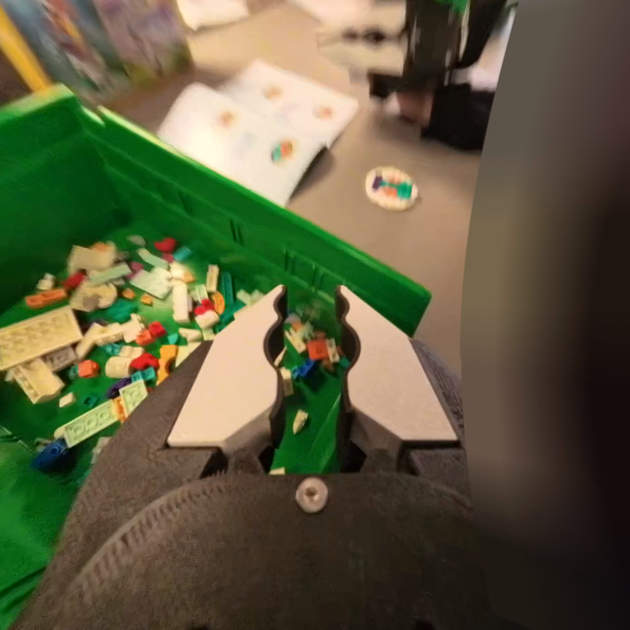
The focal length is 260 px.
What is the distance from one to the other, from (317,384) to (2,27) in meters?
0.41

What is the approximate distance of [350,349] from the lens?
106 mm

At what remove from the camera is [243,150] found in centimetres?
30.5

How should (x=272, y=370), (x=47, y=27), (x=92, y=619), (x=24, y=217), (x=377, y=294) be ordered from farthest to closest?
(x=47, y=27)
(x=24, y=217)
(x=377, y=294)
(x=272, y=370)
(x=92, y=619)

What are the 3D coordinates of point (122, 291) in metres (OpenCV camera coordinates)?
(-0.168, -0.021, 0.230)

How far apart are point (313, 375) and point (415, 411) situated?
155mm

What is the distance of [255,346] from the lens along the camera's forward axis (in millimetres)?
91

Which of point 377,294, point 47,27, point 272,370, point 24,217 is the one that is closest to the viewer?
point 272,370

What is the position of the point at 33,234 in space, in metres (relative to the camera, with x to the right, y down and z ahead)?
(-0.215, -0.061, 0.202)

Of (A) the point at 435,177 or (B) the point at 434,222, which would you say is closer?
(B) the point at 434,222

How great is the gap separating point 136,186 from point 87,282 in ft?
0.29

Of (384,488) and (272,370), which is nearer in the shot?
(384,488)

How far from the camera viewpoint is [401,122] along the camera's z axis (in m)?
0.39

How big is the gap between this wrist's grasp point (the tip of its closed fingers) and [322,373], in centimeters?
9.5

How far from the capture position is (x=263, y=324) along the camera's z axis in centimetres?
10.3

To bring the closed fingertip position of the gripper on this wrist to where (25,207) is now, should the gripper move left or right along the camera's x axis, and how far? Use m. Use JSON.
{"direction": "left", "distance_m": 0.209}

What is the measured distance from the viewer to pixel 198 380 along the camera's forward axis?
7.9 cm

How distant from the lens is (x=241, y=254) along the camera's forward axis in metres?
0.21

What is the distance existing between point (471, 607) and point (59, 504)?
0.717 feet

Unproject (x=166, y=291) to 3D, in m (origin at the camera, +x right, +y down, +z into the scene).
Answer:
(-0.129, -0.020, 0.231)

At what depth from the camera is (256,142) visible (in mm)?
307

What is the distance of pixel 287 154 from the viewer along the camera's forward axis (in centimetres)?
30.6

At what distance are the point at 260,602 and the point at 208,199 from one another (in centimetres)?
20.1

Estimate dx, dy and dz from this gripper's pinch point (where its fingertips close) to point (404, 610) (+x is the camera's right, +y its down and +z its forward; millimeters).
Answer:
(13, 58, -114)

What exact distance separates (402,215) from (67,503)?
0.38 metres

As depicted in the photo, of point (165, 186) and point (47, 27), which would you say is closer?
point (165, 186)

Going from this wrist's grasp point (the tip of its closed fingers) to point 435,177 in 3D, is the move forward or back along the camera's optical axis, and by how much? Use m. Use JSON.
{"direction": "forward", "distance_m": 0.196}
